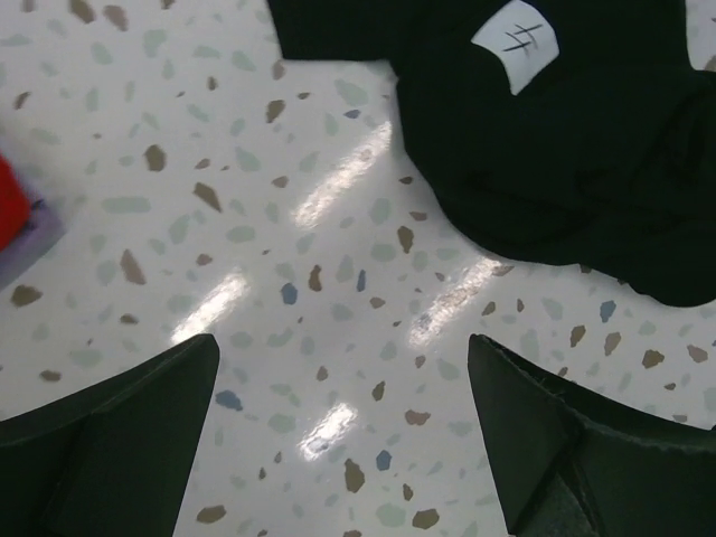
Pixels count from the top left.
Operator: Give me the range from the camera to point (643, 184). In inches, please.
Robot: 12.6
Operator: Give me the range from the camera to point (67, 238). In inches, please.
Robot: 11.9
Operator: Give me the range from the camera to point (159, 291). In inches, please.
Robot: 12.2
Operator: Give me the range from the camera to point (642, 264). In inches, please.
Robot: 12.7
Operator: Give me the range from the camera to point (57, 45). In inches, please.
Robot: 11.8
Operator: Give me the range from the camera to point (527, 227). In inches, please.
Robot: 12.2
